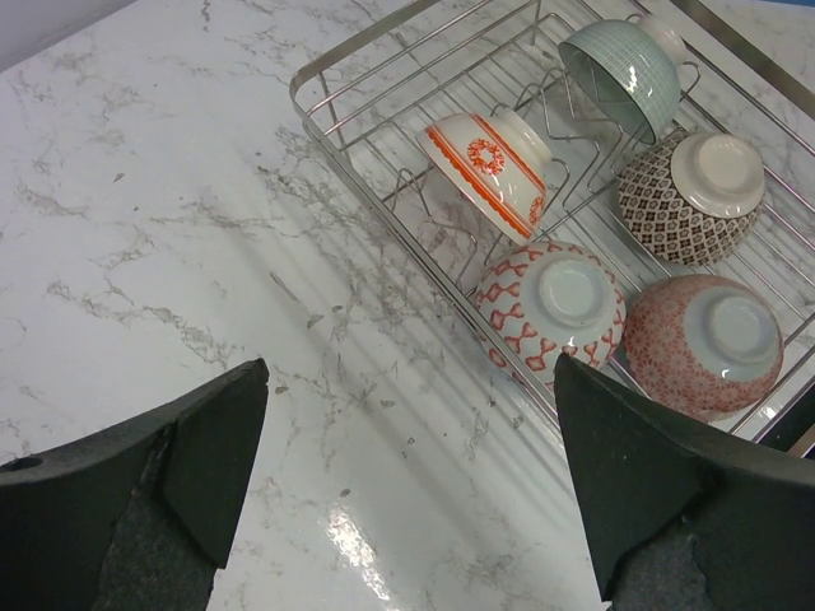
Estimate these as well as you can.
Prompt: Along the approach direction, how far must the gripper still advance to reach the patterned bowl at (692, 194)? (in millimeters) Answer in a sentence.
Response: In the pointing direction, the distance still to close between the jaws and the patterned bowl at (692, 194) is 222 millimetres.

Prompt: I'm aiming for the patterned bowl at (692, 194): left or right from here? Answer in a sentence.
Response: To line up with the patterned bowl at (692, 194), the gripper must shift right.

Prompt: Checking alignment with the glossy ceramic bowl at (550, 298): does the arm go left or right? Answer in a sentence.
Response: With the gripper as reference, the glossy ceramic bowl at (550, 298) sits to the right.

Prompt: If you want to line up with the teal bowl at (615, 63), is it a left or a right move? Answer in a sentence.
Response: In this image, the teal bowl at (615, 63) sits on the gripper's right.

